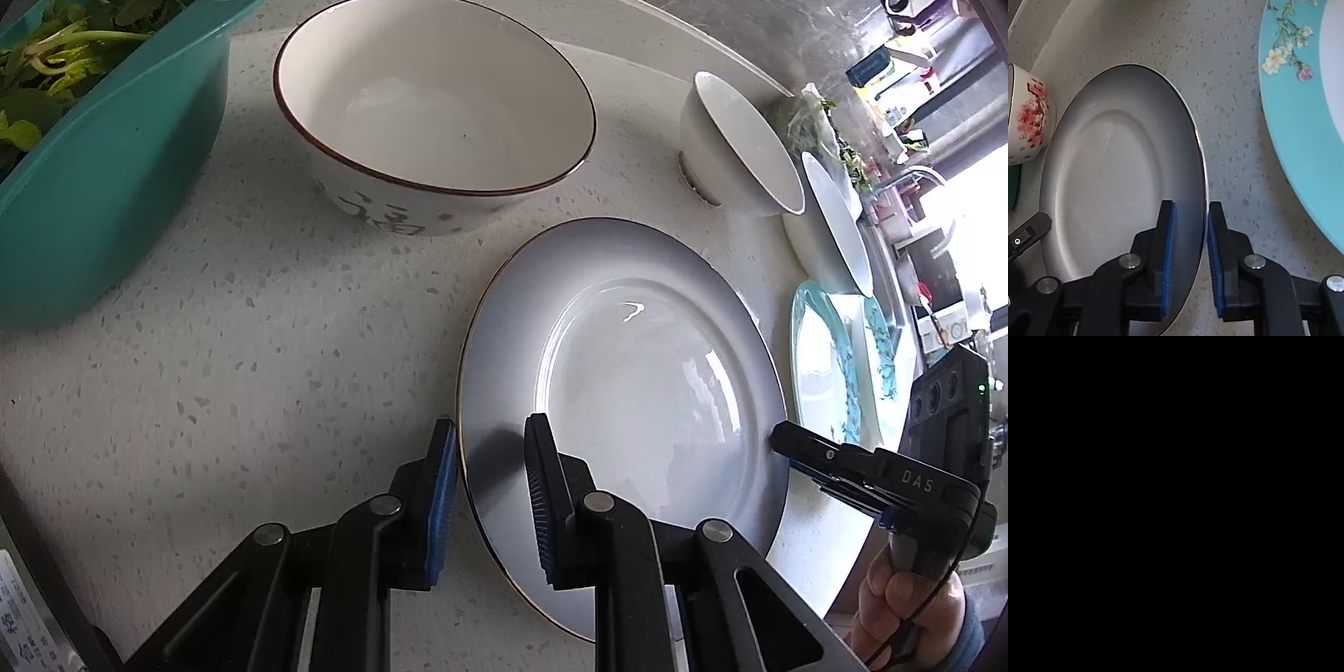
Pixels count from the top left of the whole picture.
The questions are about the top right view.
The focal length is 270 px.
Estimate the true distance between point (x=1241, y=24) and point (x=1111, y=213). Use a full sentence.
Answer:
From point (x=1241, y=24) to point (x=1111, y=213) it is 16.0 centimetres.
point (x=1294, y=267) further from lens than point (x=1209, y=83)
Return a boolean.
Answer:
False
what is distance of point (x=1045, y=131) to the camera
Use a full sentence.
Answer:
The image puts point (x=1045, y=131) at a depth of 26.1 centimetres.
whats closer to the camera point (x=1324, y=7) or point (x=1241, y=24)
Use a full sentence.
Answer:
Point (x=1324, y=7) and point (x=1241, y=24) differ in depth, and the closer of them is point (x=1324, y=7).
How far back from the lens is point (x=1282, y=144)? Use a full sentence.
Answer:
From the lens, point (x=1282, y=144) is about 10.5 centimetres away.
